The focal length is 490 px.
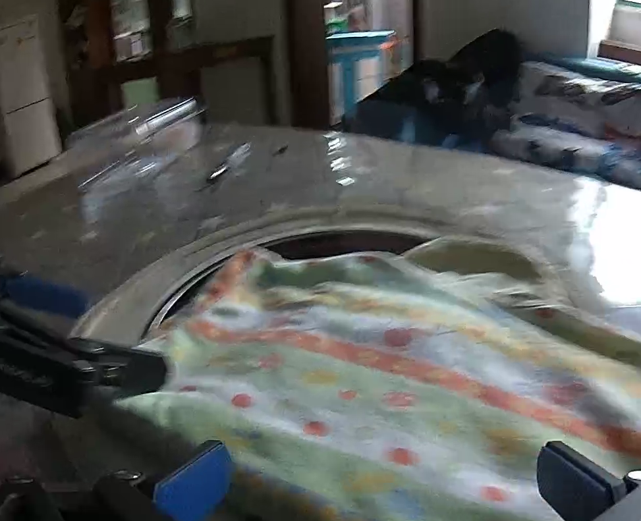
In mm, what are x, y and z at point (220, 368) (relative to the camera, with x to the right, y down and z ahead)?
(-46, 48, 214)

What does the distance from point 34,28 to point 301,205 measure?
473.5 cm

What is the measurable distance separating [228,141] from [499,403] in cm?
57.5

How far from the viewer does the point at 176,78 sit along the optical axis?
299.7 cm

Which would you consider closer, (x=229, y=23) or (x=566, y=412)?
(x=566, y=412)

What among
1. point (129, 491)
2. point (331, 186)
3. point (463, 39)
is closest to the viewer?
point (129, 491)

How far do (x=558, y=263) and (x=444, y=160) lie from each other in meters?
0.245

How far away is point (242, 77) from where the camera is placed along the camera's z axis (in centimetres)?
290.2

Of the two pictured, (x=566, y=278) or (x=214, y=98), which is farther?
(x=214, y=98)

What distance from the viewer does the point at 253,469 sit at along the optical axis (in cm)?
15.8

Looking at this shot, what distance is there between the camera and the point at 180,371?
0.222 metres

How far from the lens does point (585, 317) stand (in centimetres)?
21.5

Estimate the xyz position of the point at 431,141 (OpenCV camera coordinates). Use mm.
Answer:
(359, -401, 1567)

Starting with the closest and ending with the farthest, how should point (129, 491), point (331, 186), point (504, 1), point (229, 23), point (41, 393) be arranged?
1. point (129, 491)
2. point (41, 393)
3. point (331, 186)
4. point (504, 1)
5. point (229, 23)

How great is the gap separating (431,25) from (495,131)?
2.446ft

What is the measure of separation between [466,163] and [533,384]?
372mm

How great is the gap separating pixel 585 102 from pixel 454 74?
0.525m

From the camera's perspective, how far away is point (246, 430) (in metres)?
0.174

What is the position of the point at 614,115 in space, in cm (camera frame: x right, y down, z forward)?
(102.8, -56.1, 147.6)

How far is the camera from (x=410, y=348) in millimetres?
205

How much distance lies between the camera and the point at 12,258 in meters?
0.411

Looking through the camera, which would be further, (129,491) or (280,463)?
(280,463)

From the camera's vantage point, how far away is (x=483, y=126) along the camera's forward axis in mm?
1684
